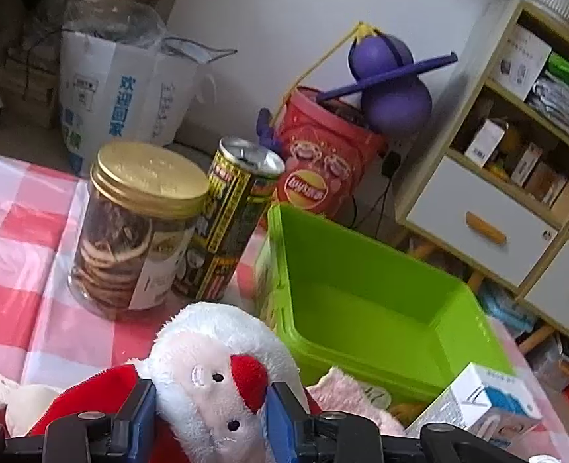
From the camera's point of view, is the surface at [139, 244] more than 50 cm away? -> No.
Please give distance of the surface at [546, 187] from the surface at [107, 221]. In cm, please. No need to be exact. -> Taking depth into account, the surface at [546, 187] and the surface at [107, 221] are 120 cm apart.
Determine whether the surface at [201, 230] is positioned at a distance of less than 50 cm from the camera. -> Yes.
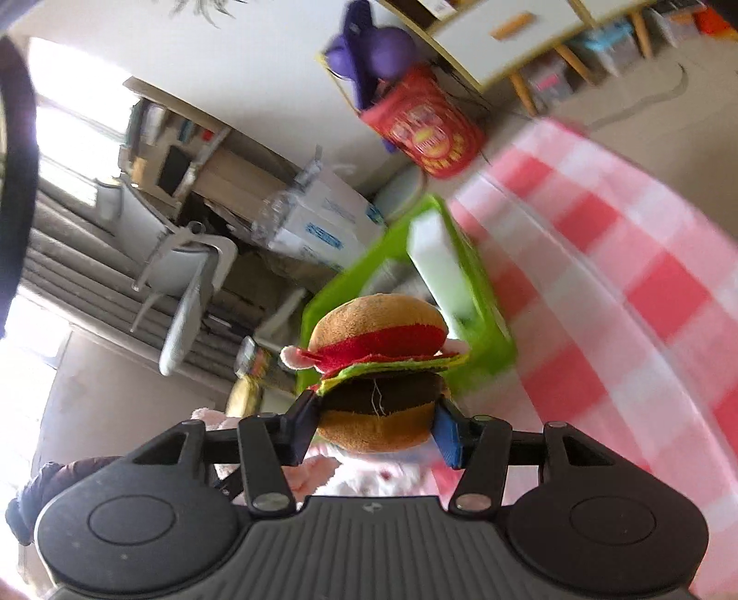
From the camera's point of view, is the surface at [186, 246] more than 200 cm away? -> No.
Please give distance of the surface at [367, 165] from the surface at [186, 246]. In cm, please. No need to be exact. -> Taking depth into account, the surface at [367, 165] and the surface at [186, 246] are 77 cm apart.
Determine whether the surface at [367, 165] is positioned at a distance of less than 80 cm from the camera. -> No.
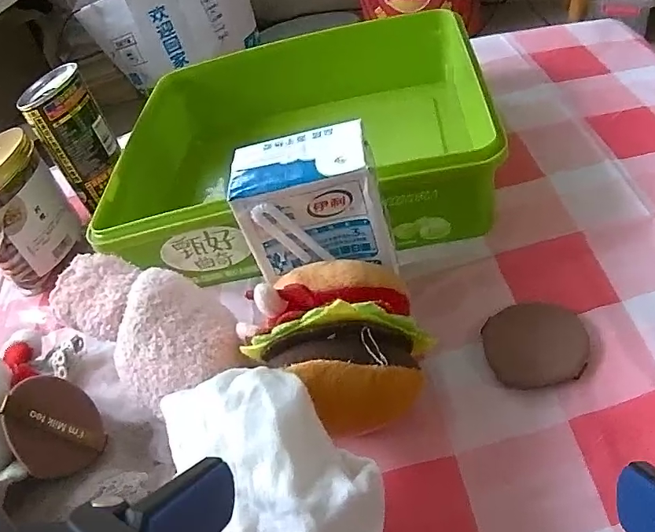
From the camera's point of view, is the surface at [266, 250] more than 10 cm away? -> Yes.
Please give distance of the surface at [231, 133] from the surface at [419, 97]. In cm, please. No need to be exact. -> Taking depth into account, the surface at [231, 133] and the surface at [419, 97] are 16 cm apart.
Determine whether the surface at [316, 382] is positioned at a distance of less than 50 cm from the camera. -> Yes.
